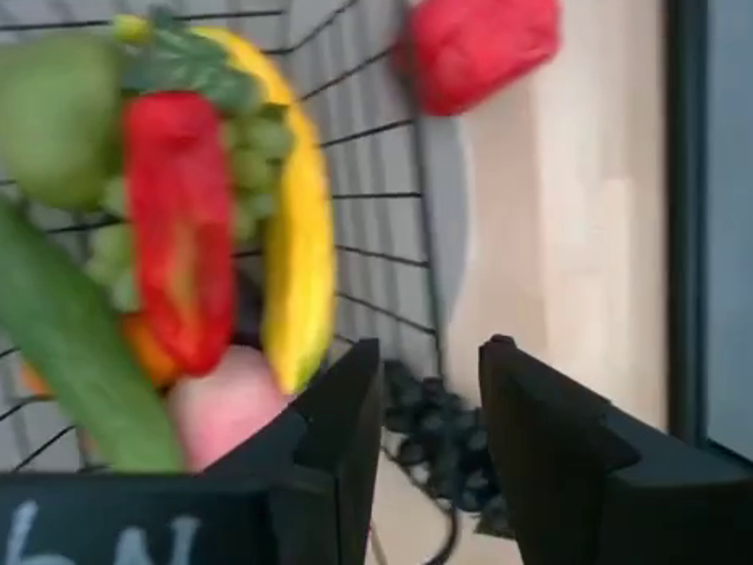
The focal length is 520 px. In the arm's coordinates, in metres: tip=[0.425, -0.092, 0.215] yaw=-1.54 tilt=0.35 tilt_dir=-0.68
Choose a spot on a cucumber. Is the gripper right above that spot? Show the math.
Cucumber: at (54, 312)
Where the gripper would land: (310, 273)
Error right in the picture ≈ -0.113 m
Error up in the picture ≈ -0.005 m
Picture right, in the arm's axes = (cos(yaw), sin(yaw)) = (cos(-1.54), sin(-1.54)) = (0.031, -1.000)
Picture up, in the arm's axes = (-sin(yaw), cos(yaw)) = (1.000, 0.031)
Move = error right × picture right + error up × picture up = -0.113 × (0.031, -1.000) + (-0.005) × (1.000, 0.031) = (-0.009, 0.113) m
Target = tip + move = (0.425, -0.092) + (-0.009, 0.113) = (0.416, 0.021) m
Distance to move = √((-0.009)² + 0.113²) = 0.113 m
Lined up (within 0.02 m)? 0.113 ≥ 0.02, so no
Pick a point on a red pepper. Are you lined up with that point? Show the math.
Red pepper: at (180, 178)
Where the gripper would land: (310, 273)
Error right in the picture ≈ -0.058 m
Error up in the picture ≈ 0.046 m
Picture right, in the arm's axes = (cos(yaw), sin(yaw)) = (cos(-1.54), sin(-1.54)) = (0.031, -1.000)
Picture up, in the arm's axes = (-sin(yaw), cos(yaw)) = (1.000, 0.031)
Move = error right × picture right + error up × picture up = -0.058 × (0.031, -1.000) + 0.046 × (1.000, 0.031) = (0.044, 0.059) m
Target = tip + move = (0.425, -0.092) + (0.044, 0.059) = (0.469, -0.033) m
Distance to move = √(0.044² + 0.059²) = 0.074 m
Lined up (within 0.02 m)? 0.074 ≥ 0.02, so no
